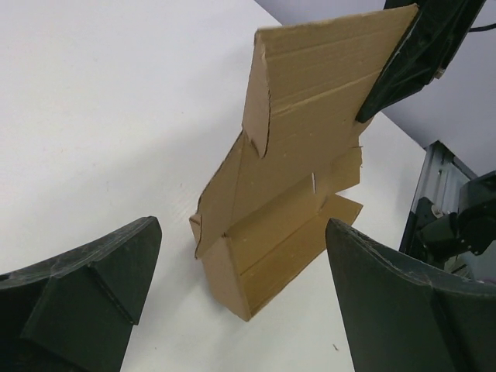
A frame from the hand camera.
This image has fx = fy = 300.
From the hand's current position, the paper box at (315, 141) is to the right.
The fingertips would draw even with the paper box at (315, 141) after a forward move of 10 centimetres.
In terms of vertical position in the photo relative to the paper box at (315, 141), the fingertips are further down.
